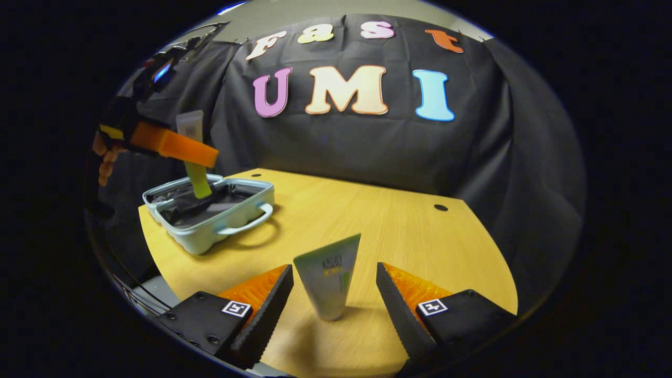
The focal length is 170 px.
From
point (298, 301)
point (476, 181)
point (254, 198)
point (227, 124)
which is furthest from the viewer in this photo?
point (227, 124)

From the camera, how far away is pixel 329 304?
14.5 cm

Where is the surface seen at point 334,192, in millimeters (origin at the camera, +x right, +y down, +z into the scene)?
(-3, -6, 659)

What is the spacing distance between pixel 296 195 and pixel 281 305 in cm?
52.3

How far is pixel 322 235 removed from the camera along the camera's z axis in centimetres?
38.6

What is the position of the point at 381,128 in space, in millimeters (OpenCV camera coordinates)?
(201, -325, 669)

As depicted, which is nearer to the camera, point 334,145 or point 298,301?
point 298,301

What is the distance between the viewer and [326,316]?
159mm

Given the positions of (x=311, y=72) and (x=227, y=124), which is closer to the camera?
(x=311, y=72)

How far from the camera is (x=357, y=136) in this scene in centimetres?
71.3

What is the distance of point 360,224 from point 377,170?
0.39 meters

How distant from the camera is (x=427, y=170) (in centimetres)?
66.9

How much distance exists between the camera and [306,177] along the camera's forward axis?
82.6cm

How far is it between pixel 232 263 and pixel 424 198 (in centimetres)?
71.5

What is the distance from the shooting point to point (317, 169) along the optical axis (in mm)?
831

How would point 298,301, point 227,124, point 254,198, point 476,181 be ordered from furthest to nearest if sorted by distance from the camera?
point 227,124, point 476,181, point 254,198, point 298,301

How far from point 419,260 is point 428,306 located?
0.930ft

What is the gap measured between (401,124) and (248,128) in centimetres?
85.6

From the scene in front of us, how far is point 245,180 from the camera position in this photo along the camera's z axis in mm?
499

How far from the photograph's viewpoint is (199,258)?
24.2cm

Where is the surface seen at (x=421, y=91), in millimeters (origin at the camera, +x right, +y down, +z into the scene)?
(386, -524, 550)

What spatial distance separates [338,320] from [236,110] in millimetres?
1232

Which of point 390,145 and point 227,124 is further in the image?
point 227,124
